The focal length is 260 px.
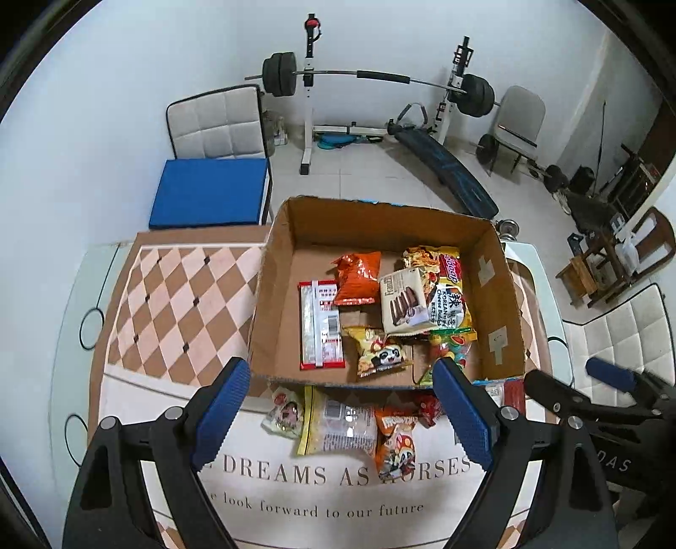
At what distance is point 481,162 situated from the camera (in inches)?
74.59

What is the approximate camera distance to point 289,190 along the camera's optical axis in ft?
5.104

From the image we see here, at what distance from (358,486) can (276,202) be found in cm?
150.9

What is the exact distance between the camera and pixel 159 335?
1.194 feet

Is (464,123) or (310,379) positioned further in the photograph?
(464,123)

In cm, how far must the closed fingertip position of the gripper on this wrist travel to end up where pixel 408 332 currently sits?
20.9

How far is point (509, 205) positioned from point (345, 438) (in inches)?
81.87

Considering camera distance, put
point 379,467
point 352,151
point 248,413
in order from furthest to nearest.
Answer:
point 352,151, point 248,413, point 379,467

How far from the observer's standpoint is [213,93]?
2.216ft

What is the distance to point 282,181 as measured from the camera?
159.8cm

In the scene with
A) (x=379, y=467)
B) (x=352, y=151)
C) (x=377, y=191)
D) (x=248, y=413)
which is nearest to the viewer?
(x=379, y=467)

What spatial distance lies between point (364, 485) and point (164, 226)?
94.4 cm

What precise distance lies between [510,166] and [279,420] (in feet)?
9.100

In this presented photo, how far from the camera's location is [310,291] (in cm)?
39.6

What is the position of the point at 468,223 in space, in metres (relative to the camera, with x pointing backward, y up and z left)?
(-0.372, 0.102, -0.207)

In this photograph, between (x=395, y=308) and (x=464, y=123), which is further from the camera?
(x=464, y=123)

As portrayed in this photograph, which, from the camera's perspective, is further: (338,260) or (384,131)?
(384,131)

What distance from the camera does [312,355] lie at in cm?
35.0

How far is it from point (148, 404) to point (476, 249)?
621 mm

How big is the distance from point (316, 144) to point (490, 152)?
4.800 feet

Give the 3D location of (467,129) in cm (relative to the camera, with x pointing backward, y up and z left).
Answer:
(-179.7, 140.3, -114.4)

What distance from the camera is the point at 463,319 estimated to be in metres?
0.364

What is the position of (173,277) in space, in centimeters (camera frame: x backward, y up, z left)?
(-41.8, 1.8, 31.2)

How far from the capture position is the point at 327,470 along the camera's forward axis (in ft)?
0.952

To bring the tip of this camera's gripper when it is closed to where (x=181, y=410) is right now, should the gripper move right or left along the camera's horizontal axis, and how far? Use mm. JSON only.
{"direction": "left", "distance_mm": 53}

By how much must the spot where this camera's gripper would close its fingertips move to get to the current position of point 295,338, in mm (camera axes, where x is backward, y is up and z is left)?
(-240, -41, 64)

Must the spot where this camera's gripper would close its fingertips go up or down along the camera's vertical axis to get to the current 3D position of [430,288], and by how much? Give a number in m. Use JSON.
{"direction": "up", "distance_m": 0.032}
